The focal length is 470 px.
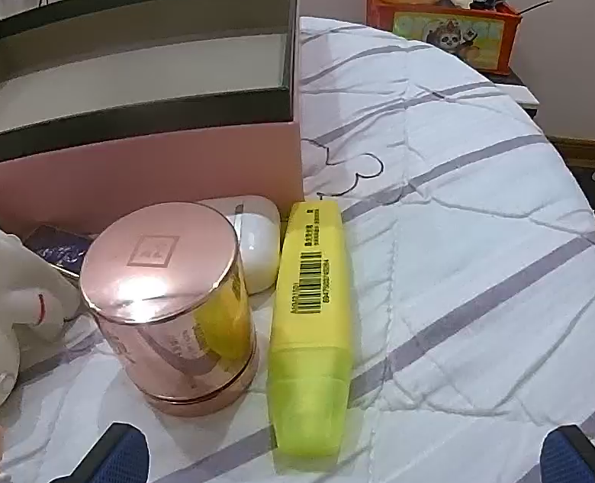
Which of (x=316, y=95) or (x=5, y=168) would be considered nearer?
(x=5, y=168)

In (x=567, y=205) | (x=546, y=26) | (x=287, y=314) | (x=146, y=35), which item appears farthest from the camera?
(x=546, y=26)

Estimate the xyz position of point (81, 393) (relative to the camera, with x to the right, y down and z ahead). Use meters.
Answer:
(-0.077, 0.051, 0.147)

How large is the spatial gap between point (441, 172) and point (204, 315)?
5.70 inches

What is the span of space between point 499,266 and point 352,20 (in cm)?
114.3

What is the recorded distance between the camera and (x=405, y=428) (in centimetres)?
13.1

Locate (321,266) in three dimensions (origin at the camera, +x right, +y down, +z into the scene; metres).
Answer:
(0.008, 0.009, 0.164)

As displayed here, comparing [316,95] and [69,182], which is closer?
[69,182]

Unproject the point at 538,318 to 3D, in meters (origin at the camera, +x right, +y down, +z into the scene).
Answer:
(0.088, 0.027, 0.155)

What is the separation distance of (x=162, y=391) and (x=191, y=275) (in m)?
0.043

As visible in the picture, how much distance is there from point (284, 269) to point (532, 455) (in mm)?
105

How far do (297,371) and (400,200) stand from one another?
101 mm

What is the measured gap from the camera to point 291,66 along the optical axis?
0.180 meters

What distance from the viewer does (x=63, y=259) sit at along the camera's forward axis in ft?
0.581

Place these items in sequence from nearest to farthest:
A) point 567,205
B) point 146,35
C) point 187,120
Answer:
point 187,120, point 567,205, point 146,35

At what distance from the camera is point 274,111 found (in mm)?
169

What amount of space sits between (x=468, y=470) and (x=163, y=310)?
0.097 m

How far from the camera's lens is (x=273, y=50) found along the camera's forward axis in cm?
32.6

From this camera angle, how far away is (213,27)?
1.174ft

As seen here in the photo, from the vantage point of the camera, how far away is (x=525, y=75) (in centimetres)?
123.6

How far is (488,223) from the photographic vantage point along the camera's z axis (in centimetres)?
19.1

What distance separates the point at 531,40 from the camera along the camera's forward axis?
45.38 inches

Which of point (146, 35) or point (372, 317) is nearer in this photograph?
point (372, 317)
